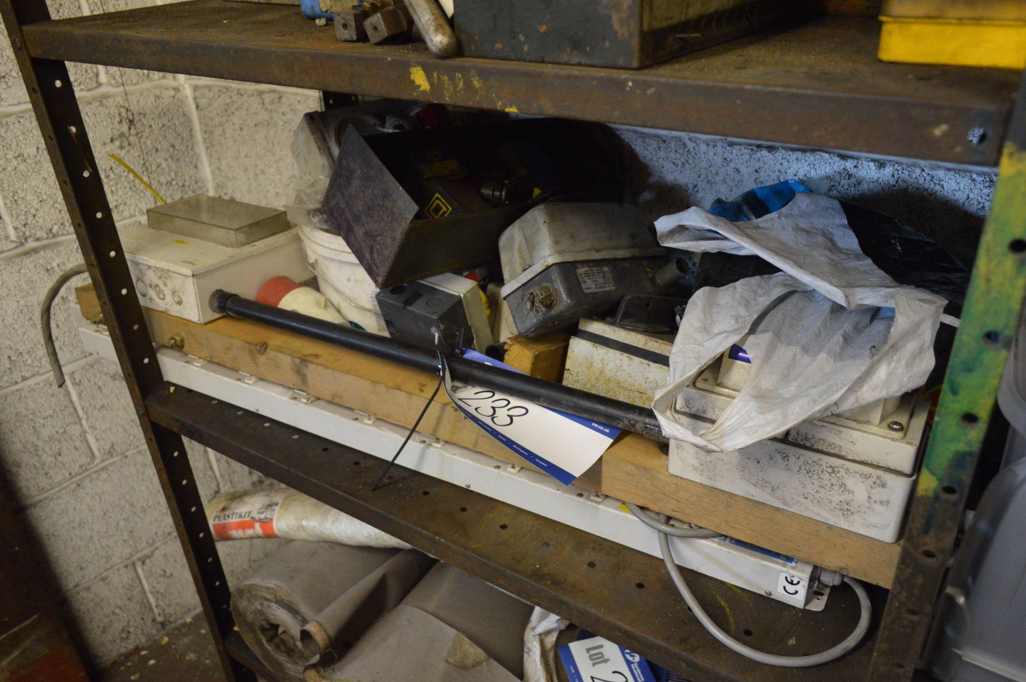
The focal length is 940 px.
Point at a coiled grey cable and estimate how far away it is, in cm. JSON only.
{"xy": [755, 652], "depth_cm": 104.2}
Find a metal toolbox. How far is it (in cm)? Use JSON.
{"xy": [431, 220], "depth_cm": 130.6}
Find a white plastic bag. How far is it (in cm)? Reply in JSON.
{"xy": [796, 322], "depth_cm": 105.6}
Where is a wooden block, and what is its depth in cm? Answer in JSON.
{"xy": [452, 426], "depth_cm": 129.6}
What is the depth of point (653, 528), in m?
1.166
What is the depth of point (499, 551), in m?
1.216
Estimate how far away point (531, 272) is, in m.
1.273
